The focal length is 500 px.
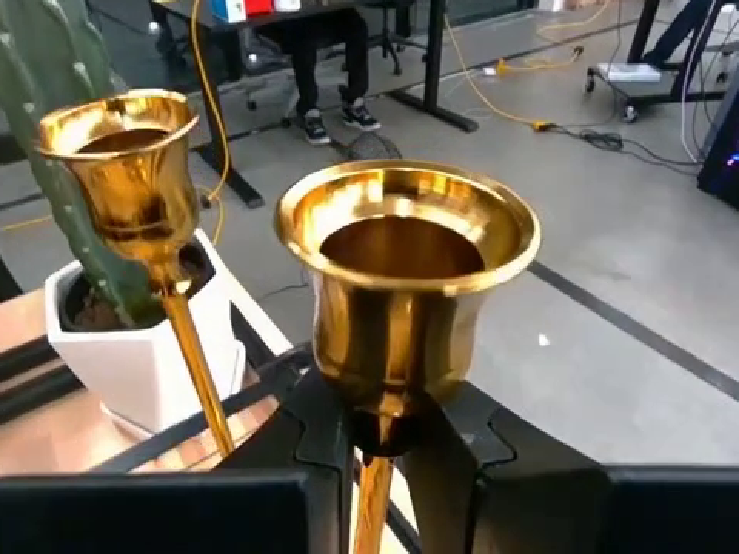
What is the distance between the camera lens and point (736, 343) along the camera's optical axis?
1.784 meters

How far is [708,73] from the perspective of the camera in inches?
138.45

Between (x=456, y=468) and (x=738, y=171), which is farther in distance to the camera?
(x=738, y=171)

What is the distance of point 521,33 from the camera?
4.821 metres

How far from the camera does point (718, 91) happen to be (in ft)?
10.942

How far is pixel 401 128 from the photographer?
126.11 inches

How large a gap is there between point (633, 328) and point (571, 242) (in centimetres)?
53.9

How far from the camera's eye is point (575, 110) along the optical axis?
3.445 metres

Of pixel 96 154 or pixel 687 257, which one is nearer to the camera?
pixel 96 154

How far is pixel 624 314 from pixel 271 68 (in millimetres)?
2810

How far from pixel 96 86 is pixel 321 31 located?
101.28 inches

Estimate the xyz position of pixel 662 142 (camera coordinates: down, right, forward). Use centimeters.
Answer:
(-79.7, 172.6, 306.0)

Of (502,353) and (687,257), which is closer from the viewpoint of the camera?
(502,353)

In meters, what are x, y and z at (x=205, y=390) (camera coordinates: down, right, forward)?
(0.037, -0.054, 0.159)

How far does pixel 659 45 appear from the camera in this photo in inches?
139.17

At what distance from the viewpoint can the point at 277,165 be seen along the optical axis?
2781mm

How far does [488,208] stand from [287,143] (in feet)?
10.022

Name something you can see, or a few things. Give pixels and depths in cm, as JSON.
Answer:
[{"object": "upright gold candlestick", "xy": [404, 293], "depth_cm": 6.4}]
